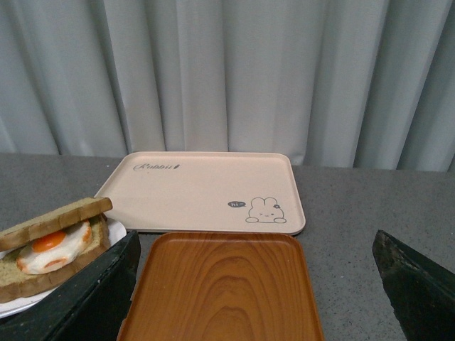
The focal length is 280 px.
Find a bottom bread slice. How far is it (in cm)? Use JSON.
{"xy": [16, 283], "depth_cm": 31.7}
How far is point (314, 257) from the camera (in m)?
0.410
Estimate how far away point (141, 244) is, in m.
0.439
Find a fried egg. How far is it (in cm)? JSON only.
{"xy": [50, 252], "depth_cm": 34.2}
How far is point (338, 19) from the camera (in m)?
0.502
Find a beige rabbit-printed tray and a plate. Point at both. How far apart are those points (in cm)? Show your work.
Beige rabbit-printed tray: pixel (160, 191), depth: about 55.3 cm
Plate: pixel (16, 305), depth: about 31.4 cm
Offset in the image plane: about 15.4 cm
Depth offset = 55.3 - 31.4 = 23.9 cm
Straight-line distance = sqrt(offset in the image plane^2 + depth offset^2) = sqrt(15.4^2 + 23.9^2) = 28.4 cm
